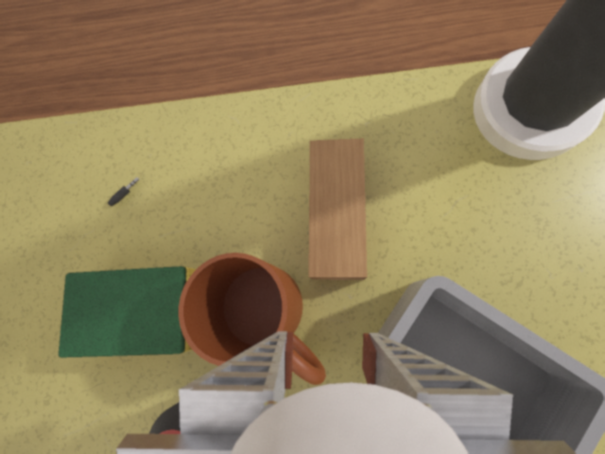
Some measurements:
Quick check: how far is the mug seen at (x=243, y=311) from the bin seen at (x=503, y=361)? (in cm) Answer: 19.7 cm
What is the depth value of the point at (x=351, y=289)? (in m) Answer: 0.284 m
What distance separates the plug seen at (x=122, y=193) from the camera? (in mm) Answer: 318 mm
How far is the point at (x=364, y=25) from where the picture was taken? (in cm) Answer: 109.9 cm
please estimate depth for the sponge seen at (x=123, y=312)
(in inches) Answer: 10.4 in
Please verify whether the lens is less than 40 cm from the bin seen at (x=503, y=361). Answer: Yes
